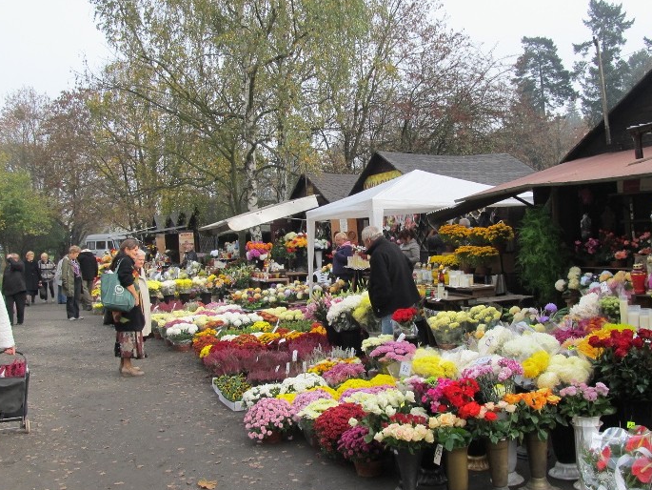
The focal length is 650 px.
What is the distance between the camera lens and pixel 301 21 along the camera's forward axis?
22.0 m

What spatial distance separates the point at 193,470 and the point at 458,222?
10437 millimetres

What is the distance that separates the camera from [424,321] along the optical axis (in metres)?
8.54

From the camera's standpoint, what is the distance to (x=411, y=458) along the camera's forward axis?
4.47 metres

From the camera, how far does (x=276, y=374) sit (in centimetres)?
827

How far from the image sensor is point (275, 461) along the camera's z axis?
579 centimetres

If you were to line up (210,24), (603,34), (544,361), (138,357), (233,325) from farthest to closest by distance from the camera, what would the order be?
(603,34) > (210,24) > (233,325) > (138,357) > (544,361)

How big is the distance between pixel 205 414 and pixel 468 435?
158 inches

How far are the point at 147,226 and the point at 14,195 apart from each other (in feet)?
28.4

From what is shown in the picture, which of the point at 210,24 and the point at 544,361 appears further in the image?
the point at 210,24

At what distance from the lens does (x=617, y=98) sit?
1882 inches

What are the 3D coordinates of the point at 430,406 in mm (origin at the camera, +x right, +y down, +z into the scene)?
(741, 1143, 4587)

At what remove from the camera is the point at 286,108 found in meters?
22.4

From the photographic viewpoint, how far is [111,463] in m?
5.96

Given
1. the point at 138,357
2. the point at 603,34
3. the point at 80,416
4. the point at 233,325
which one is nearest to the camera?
the point at 80,416

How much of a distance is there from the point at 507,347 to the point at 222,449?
2.86 m

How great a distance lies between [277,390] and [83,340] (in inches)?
326

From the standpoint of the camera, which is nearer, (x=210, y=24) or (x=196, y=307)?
(x=196, y=307)

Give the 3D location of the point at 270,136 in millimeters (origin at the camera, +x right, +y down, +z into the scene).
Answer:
(-1996, -3916, 23875)

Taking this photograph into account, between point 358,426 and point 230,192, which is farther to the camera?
point 230,192

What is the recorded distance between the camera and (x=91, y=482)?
549 cm

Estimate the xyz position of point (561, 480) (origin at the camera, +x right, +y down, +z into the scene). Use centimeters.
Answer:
(176, 176, 481)

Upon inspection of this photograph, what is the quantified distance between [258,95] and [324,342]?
1510 centimetres
